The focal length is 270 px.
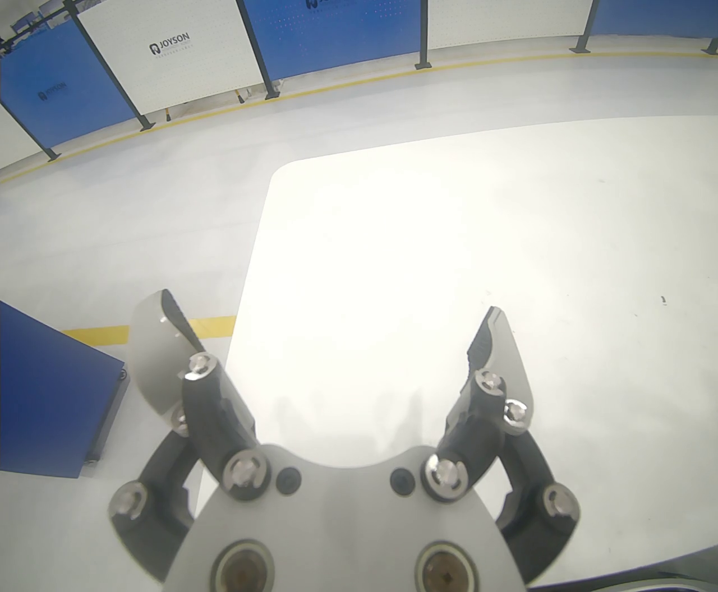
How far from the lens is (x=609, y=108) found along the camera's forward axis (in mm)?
1643

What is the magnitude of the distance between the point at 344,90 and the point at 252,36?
1.00 meters

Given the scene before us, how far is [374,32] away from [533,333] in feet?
10.42

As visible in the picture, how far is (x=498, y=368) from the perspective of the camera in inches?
3.50

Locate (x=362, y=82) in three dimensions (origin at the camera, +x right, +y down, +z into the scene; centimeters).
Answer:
(12.9, -208.5, 255.3)

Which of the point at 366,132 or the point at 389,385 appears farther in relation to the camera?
the point at 366,132

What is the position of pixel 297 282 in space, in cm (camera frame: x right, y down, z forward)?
(-6.8, -1.8, 35.7)

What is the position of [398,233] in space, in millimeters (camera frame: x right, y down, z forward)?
(70, -88, 378)

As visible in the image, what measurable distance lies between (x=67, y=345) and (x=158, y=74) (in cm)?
333.0

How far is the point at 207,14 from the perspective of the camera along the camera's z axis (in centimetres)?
222.5

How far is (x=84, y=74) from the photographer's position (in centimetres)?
258.8

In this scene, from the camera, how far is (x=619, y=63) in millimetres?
2036

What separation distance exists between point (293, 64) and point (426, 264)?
10.961 ft

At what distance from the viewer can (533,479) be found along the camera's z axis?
0.233 feet

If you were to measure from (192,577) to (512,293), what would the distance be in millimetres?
334

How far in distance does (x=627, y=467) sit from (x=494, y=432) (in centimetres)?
24.2

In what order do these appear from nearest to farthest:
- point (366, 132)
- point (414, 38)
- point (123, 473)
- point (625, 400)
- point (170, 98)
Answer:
point (625, 400), point (123, 473), point (366, 132), point (414, 38), point (170, 98)

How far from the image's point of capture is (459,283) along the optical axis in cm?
31.6

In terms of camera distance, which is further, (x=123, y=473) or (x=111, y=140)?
(x=111, y=140)

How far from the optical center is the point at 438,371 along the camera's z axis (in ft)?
0.86

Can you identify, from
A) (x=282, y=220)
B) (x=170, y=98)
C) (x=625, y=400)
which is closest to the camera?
(x=625, y=400)

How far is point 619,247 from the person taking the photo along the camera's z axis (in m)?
0.31

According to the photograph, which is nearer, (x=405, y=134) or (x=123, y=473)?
(x=123, y=473)
